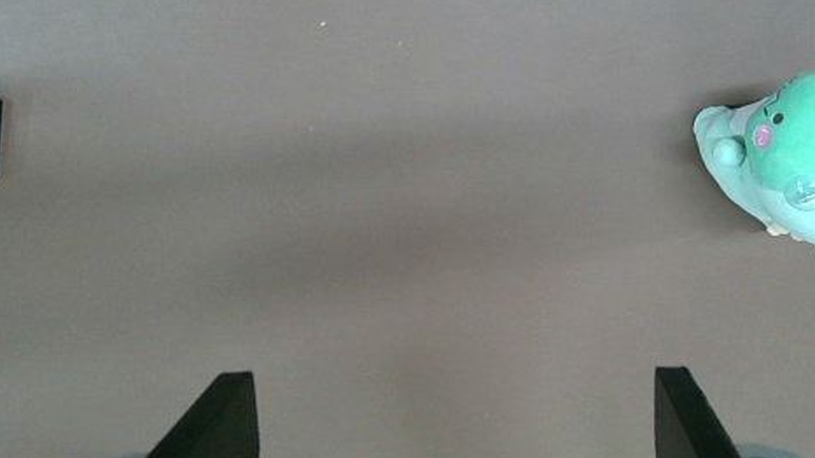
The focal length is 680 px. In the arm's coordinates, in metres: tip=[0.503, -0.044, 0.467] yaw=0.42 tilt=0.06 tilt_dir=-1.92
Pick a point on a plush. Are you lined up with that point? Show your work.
Plush: at (805, 159)
Going straight down, the gripper lands at: (507, 117)
Gap right in the image ~ 0.208 m
Gap up in the image ~ -0.008 m
Image right, in the arm's axes = (cos(yaw), sin(yaw)) = (cos(0.42), sin(0.42)) = (0.913, 0.408)
Image up, in the arm's axes = (-sin(yaw), cos(yaw)) = (-0.408, 0.913)
Move = gap right * image right + gap up * image up = 0.208 * (0.913, 0.408) + (-0.008) * (-0.408, 0.913) = (0.193, 0.078) m
Target = tip + move = (0.503, -0.044) + (0.193, 0.078) = (0.696, 0.034) m
Length of the move = sqrt(0.193**2 + 0.078**2) = 0.208 m
Lined up (within 0.02 m)? 0.208 >= 0.02, so no
